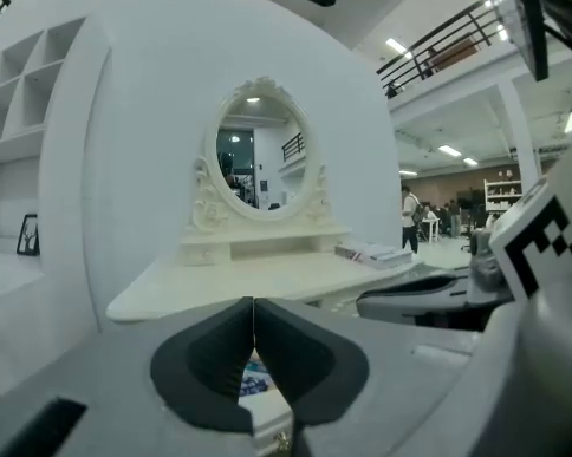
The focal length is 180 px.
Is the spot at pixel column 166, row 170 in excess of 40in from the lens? No.
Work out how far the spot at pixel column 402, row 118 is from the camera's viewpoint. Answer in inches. 107.4in.
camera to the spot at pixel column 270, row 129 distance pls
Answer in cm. 74.7cm.
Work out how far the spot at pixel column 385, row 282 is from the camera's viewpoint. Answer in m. 0.512m.
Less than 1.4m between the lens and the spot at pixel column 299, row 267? Yes.
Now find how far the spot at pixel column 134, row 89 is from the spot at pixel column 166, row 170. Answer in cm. 41.1cm.
